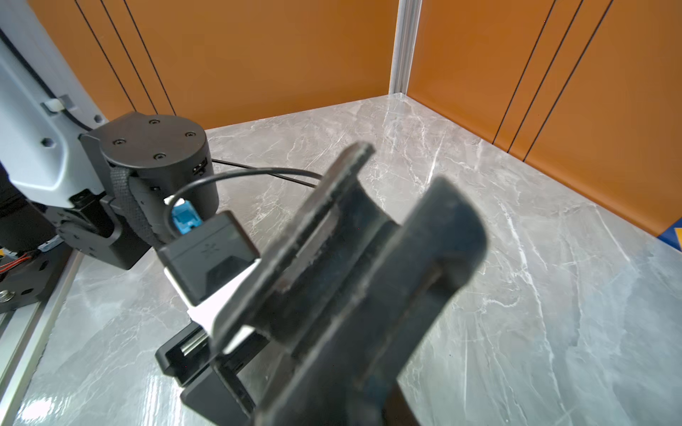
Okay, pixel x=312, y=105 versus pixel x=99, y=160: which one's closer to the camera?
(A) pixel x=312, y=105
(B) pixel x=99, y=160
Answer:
B
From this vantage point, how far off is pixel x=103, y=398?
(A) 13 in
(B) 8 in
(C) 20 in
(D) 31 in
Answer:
B
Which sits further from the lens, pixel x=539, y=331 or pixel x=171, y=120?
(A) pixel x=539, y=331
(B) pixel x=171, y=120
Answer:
A
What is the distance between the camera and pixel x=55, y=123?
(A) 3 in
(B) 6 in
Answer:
B
